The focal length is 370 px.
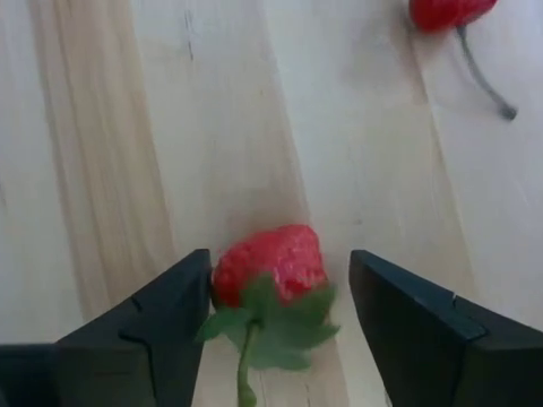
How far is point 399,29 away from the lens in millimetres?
121

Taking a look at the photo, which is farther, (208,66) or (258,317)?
(208,66)

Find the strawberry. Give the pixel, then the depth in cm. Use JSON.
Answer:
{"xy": [270, 266], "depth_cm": 10.1}

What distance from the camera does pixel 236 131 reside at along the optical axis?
11.7 cm

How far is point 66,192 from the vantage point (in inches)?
4.48

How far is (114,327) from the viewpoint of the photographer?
0.198 feet

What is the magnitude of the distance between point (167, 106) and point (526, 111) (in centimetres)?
11.4

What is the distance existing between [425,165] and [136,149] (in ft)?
0.30

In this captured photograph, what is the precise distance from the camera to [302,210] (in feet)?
0.38

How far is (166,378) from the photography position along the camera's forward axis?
0.07 meters

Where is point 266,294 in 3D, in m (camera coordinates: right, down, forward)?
(-0.001, 0.024, 0.099)

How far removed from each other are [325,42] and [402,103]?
0.03m

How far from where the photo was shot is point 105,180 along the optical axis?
0.375 ft

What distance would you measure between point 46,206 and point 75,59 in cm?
4.9

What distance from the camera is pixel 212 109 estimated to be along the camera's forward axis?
0.12 metres

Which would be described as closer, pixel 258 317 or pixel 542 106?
pixel 258 317

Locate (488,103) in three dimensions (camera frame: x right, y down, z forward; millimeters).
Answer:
(68, -32, 119)
